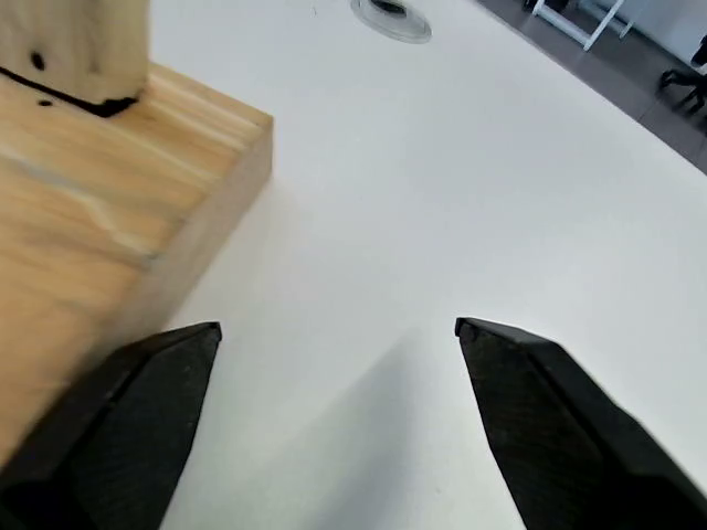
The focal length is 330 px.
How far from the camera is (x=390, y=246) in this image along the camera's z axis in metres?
0.139

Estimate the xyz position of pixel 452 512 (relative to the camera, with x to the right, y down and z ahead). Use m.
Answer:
(0.031, 0.064, 0.098)

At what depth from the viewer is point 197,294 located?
0.357 feet

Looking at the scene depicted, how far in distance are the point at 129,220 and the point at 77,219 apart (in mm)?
11

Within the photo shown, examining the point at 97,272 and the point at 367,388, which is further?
the point at 367,388

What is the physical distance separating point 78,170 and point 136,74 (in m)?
0.037

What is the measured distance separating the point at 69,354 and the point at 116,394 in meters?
0.020

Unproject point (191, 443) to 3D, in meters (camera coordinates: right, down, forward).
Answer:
(-0.040, 0.038, 0.086)

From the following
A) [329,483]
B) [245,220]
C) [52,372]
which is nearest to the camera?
[52,372]

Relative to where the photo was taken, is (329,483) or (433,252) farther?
(433,252)

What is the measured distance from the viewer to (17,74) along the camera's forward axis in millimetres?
96

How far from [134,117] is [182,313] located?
0.062 metres

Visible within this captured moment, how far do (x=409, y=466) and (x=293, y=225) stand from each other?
0.305 feet

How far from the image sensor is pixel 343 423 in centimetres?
10.3

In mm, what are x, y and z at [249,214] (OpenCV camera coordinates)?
(-37, -31, 128)

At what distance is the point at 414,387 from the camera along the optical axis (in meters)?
0.114

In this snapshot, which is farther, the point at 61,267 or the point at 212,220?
the point at 212,220

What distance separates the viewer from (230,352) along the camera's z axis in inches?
4.08

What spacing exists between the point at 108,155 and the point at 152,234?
3.1 centimetres

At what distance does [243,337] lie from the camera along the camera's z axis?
0.350 feet

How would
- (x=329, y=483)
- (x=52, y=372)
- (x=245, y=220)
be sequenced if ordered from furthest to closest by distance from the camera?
(x=245, y=220), (x=329, y=483), (x=52, y=372)

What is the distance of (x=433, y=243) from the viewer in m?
0.147

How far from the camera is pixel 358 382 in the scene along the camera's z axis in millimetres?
110
